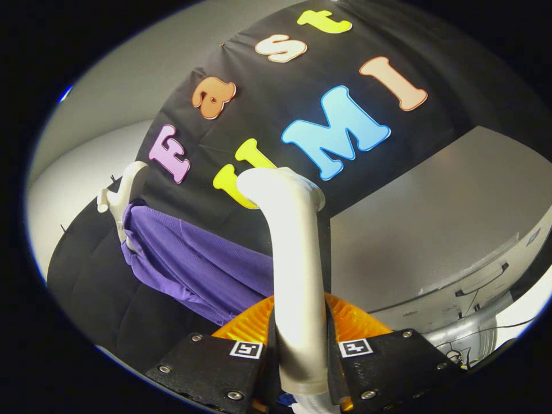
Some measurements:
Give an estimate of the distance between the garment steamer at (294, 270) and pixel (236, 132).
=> Best guess: 79.8 cm.
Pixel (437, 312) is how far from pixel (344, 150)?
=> About 67.9 cm apart.
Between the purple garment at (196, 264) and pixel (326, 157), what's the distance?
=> ~62.5 cm
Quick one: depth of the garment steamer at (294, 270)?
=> 10.9 cm from the camera.
